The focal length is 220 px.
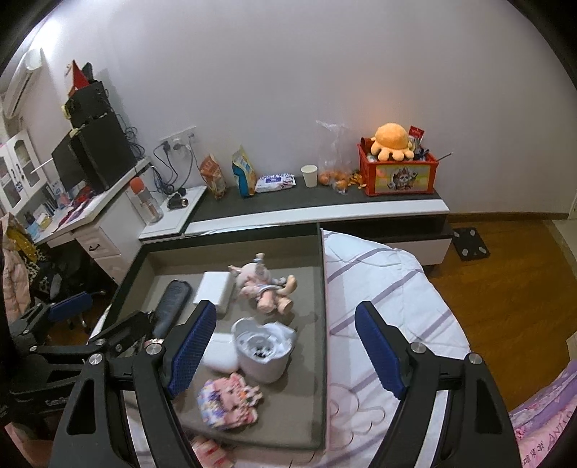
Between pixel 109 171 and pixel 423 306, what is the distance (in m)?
1.28

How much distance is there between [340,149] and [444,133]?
22.99 inches

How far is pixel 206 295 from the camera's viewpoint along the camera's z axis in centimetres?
25.7

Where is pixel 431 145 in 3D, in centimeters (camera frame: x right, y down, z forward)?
(74.5, -51.2, 85.6)

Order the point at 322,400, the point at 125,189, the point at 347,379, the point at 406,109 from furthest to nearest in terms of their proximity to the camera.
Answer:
the point at 125,189
the point at 406,109
the point at 347,379
the point at 322,400

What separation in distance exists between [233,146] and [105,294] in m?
1.55

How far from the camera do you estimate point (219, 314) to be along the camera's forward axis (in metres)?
0.26

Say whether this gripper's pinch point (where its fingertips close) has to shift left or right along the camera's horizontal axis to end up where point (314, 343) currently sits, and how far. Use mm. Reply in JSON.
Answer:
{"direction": "right", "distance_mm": 30}

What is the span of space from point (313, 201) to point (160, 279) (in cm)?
73.1

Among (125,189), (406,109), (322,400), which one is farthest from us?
(125,189)

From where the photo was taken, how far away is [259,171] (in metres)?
1.11

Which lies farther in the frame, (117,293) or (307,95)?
(307,95)

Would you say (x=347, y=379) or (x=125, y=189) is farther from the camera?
(x=125, y=189)

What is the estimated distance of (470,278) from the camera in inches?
34.62

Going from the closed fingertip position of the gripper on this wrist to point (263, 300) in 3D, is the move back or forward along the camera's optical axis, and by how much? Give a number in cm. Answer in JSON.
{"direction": "forward", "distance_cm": 8.2}

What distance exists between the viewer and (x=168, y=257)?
0.32 metres

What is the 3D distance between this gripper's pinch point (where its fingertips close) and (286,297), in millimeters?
96

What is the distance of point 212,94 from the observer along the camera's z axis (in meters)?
0.82

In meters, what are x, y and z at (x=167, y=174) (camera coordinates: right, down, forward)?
(-0.689, -0.427, 1.132)

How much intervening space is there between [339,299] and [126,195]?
3.753 feet

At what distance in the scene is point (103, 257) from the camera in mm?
888

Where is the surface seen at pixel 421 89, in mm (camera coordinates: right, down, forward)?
(623, -715, 674)

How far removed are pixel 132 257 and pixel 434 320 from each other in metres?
1.20

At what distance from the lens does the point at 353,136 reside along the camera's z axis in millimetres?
911

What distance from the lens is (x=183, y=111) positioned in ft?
2.88

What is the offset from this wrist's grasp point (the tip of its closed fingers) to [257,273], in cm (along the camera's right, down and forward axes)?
(-3.0, -0.8, 10.9)

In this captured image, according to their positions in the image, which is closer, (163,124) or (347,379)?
(347,379)
